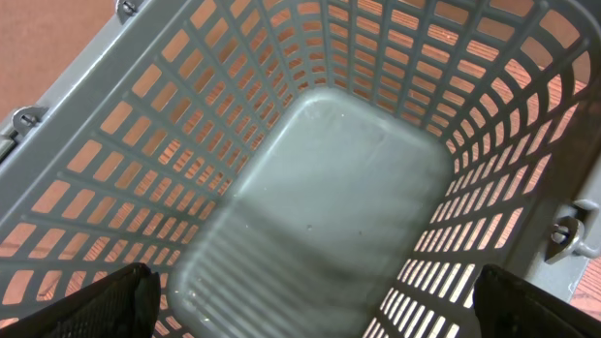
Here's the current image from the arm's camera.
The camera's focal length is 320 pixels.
**Estimate how far from the lens point x=108, y=35 is. I need it in centimetres. Round it. Reply in plain English.**
Point x=108, y=35 appears at a camera distance of 18 cm.

**Roughly how far is the basket at x=141, y=141 from point x=413, y=157 in the actual scene, in centimetres? Round it. Reply in plain English.**
The actual distance between the basket at x=141, y=141 and point x=413, y=157 is close to 26 cm.

**Has point x=127, y=186 got more than 15 cm of space between it and the camera? Answer yes or no.**
Yes

**How much distance separates the camera from the basket at x=141, y=141, in centimetres? Round it. Reply in plain English.**
The picture puts the basket at x=141, y=141 at a depth of 23 cm.

**From the camera's point of view, is point x=413, y=157 more than 60 cm away? Answer yes or no.**
No

**What's the as-the-crow-flies distance from point x=108, y=35 to point x=179, y=10, in centimetres? Round it. Reply in plain English.**
Point x=108, y=35 and point x=179, y=10 sit about 5 cm from each other.

